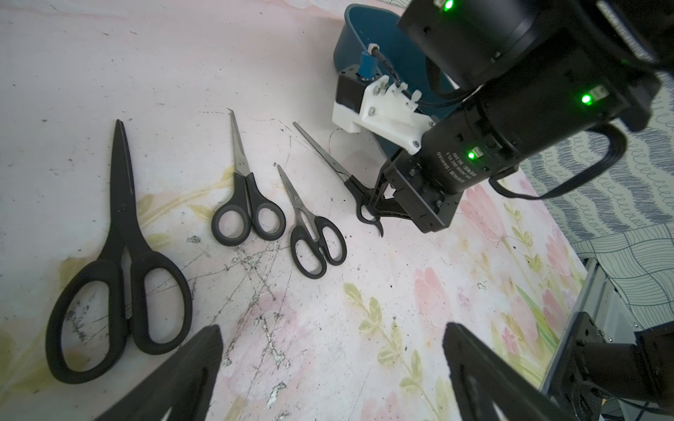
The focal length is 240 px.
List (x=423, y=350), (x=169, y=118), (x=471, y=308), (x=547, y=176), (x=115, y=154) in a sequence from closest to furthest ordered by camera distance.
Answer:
1. (x=115, y=154)
2. (x=169, y=118)
3. (x=423, y=350)
4. (x=471, y=308)
5. (x=547, y=176)

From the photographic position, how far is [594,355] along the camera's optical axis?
0.334m

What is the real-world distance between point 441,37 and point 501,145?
0.249 ft

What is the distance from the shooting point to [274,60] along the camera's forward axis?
313 mm

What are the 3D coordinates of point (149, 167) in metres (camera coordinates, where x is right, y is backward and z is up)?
(-0.153, -0.198, 0.029)

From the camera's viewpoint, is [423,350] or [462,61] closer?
[462,61]

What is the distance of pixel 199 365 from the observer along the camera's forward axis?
0.269 feet

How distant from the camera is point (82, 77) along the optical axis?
20.0 cm

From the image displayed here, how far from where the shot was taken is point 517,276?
1.253 ft

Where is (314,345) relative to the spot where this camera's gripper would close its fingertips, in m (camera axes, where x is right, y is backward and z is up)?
(-0.016, -0.109, -0.063)

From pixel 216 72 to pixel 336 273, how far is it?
0.801 ft

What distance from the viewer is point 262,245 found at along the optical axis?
217 mm

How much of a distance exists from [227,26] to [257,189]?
21.8cm

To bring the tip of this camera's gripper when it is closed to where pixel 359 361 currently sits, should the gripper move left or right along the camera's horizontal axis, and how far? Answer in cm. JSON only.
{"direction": "right", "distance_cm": 2.5}

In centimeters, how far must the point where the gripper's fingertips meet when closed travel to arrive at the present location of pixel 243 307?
12.2

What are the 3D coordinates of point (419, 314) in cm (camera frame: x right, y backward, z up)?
(9.8, -26.6, -11.6)

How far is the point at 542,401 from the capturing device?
6.0 cm

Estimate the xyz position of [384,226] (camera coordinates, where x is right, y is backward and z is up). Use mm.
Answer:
(64, -293, -25)

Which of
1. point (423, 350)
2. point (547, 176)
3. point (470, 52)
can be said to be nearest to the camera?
point (470, 52)

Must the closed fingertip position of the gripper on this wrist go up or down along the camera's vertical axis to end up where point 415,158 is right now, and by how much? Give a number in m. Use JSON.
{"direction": "up", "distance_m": 0.086}

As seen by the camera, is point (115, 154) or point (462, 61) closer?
point (462, 61)

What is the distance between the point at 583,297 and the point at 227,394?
625 mm

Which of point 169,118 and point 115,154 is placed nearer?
point 115,154

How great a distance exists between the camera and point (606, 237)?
0.528 metres

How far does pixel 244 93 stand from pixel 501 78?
245 millimetres

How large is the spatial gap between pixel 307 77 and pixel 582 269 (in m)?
0.652

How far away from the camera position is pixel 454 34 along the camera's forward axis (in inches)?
4.93
